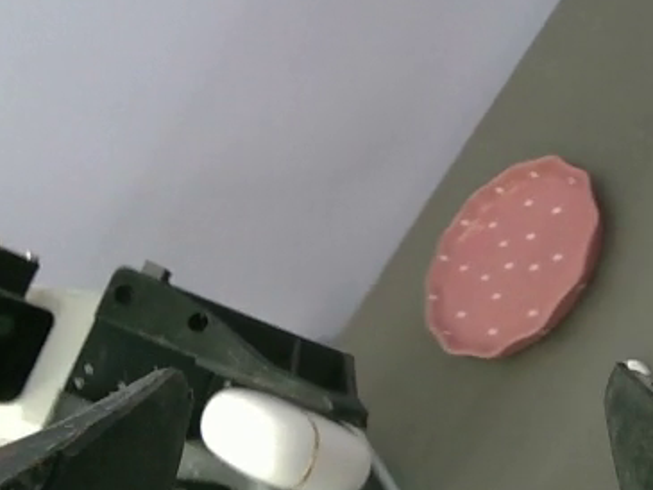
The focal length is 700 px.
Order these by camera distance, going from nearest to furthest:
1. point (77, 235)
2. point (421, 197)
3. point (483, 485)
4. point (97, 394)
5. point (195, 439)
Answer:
point (195, 439) → point (97, 394) → point (483, 485) → point (77, 235) → point (421, 197)

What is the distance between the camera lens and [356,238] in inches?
33.72

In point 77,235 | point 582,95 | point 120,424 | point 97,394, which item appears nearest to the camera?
point 120,424

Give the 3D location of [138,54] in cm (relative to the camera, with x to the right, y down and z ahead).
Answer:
(-18.2, -18.6, 72.8)

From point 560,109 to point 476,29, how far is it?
18.7cm

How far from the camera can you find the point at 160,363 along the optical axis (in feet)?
0.936

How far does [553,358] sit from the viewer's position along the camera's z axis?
1.740ft

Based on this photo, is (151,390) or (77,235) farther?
(77,235)

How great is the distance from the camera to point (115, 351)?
284 millimetres

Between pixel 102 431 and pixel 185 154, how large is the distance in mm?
680

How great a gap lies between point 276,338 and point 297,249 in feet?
1.818

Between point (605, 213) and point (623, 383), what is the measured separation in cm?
46.4

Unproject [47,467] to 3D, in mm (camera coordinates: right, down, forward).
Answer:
(-36, 29, 95)

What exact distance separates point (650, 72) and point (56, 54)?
1.802 feet

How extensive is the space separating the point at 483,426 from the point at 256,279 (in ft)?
1.200

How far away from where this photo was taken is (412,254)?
0.781 meters

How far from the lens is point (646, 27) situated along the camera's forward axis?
629mm

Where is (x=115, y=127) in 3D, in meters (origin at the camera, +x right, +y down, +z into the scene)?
(-0.210, -0.117, 0.743)

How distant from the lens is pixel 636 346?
0.471m

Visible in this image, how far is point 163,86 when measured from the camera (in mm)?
744

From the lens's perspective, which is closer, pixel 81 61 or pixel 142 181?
pixel 81 61

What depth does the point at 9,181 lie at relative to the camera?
0.732m

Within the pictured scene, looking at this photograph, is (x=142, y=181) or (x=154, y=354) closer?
(x=154, y=354)
